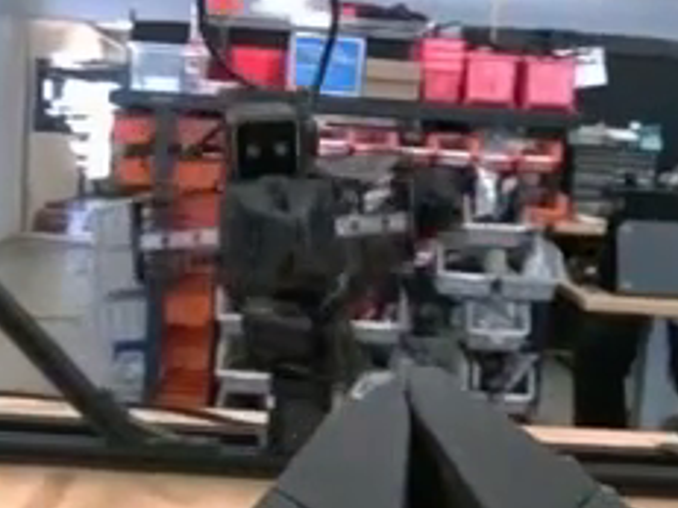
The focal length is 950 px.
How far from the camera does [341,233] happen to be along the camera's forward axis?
0.612 metres

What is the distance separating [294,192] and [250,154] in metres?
0.050

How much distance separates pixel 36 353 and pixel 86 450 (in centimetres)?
8.7

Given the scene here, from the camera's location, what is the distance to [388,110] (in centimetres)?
215.9

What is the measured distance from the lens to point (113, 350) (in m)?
2.761

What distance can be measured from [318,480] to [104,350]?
289.5cm

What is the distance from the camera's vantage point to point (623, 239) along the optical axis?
7.211ft

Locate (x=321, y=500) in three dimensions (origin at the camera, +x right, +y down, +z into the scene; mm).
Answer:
(-1, 18, 71)

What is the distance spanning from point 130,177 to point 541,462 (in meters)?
2.692

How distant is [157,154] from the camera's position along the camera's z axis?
253.2 centimetres

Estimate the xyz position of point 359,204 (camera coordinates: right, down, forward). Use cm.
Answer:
(1.3, -3.3, 62.2)

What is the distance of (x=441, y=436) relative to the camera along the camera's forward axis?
0.085m

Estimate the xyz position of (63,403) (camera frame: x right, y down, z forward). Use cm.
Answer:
(-25.0, 13.5, 84.5)

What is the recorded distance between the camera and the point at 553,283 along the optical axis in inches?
86.36

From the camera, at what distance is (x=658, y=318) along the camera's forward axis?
213.0 centimetres

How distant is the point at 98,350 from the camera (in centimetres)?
295.0
